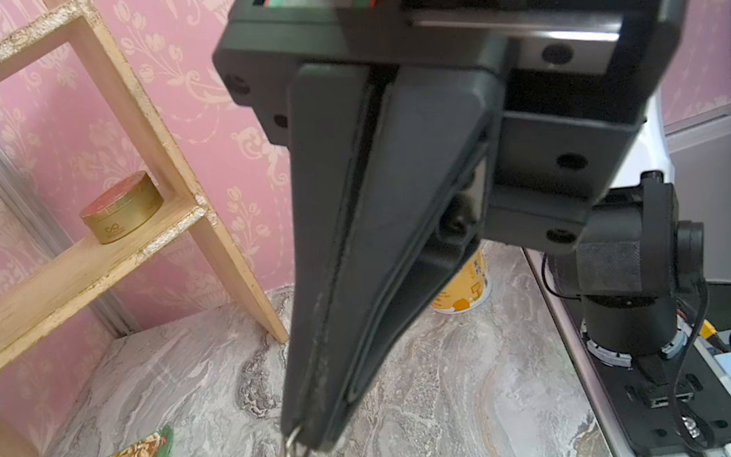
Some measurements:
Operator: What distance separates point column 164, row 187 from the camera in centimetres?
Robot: 59.7cm.
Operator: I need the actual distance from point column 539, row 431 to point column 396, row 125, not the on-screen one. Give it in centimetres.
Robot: 37.0cm.
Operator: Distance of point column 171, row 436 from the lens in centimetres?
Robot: 53.2cm.
